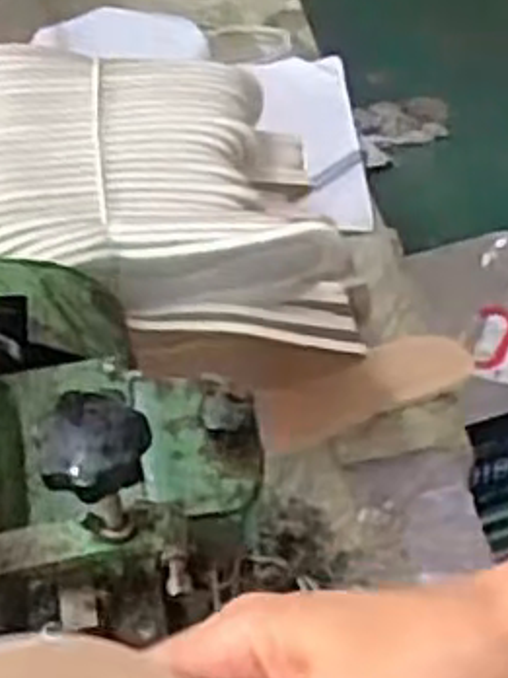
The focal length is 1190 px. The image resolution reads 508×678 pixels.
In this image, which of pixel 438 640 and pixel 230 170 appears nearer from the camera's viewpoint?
pixel 438 640

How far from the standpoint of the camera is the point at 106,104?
680 mm

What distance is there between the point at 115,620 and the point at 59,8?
0.855 m

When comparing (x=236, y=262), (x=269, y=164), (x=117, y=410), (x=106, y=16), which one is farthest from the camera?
(x=106, y=16)

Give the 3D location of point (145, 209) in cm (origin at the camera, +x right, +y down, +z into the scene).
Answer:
(-6.0, -7.2, 65.1)

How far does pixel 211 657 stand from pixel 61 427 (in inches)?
3.44

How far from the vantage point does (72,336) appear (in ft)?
1.800

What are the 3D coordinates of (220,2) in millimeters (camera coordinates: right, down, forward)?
(-32, -319, 1117)

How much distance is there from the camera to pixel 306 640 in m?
0.356

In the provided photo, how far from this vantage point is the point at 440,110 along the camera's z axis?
1.989 m

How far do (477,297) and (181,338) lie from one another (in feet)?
2.303

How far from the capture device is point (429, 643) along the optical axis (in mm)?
340

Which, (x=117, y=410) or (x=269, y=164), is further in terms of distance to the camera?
(x=269, y=164)

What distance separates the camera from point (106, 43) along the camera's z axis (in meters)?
1.055

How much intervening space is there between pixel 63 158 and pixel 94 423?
0.305 m

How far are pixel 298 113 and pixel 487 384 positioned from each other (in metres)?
0.367

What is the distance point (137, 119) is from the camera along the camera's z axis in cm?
67.8

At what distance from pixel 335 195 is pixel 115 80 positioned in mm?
260

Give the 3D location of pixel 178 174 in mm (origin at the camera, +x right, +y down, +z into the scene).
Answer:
(-43, -93, 669)

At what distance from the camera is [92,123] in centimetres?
67.1

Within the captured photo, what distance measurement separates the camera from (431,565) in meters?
0.704

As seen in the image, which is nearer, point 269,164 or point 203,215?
point 203,215

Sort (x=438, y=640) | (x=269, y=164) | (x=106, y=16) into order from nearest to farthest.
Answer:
(x=438, y=640) < (x=269, y=164) < (x=106, y=16)
